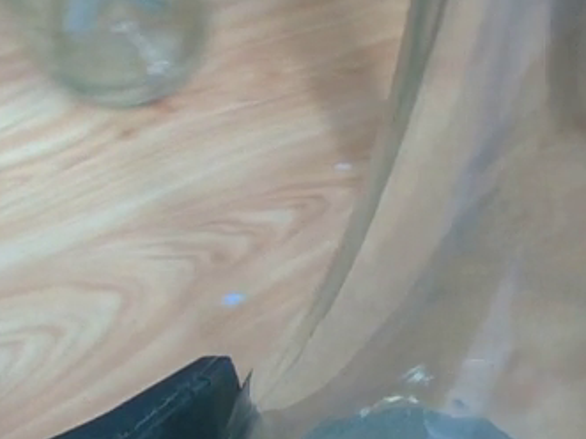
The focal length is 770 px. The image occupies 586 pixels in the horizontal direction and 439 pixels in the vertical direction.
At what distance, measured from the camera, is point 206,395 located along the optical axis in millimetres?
132

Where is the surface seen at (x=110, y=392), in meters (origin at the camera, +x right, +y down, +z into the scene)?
(-0.079, 0.077, 0.355)

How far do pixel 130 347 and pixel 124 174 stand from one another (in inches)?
3.24

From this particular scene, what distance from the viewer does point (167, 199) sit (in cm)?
38.0

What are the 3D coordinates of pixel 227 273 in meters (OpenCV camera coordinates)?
(-0.029, 0.026, 0.369)

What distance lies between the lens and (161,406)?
12.2 centimetres

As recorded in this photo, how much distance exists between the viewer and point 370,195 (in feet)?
1.24

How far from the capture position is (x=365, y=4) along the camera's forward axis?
407mm

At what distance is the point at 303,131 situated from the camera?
387 millimetres

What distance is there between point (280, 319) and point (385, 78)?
0.13 m

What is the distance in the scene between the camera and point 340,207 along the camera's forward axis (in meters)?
0.38

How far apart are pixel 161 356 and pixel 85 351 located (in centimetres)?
3.3

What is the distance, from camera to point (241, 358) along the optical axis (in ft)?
1.17

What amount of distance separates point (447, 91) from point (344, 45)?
0.187 feet

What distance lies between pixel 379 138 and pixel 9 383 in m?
0.20

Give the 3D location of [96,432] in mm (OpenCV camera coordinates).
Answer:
(-26, 30, 110)

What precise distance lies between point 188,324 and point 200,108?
0.348 feet

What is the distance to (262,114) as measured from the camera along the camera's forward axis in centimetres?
39.1
